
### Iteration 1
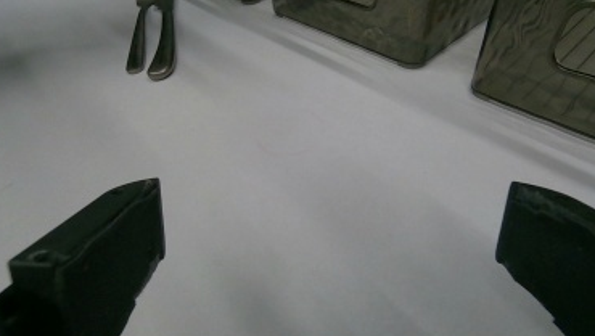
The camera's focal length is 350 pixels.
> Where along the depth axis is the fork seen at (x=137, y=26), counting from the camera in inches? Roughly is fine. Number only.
12

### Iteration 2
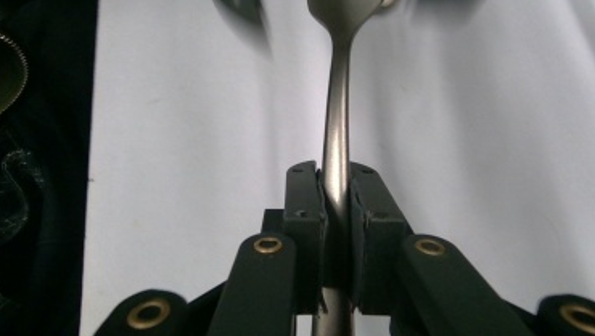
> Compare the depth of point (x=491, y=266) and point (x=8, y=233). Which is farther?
point (x=8, y=233)
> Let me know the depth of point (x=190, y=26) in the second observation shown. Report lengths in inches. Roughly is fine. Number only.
7
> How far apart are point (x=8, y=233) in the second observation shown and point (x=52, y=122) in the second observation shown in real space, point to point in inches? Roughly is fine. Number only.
3
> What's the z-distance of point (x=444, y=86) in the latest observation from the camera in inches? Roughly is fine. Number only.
6
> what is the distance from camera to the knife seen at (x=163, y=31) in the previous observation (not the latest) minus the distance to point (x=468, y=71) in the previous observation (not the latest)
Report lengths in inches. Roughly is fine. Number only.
3
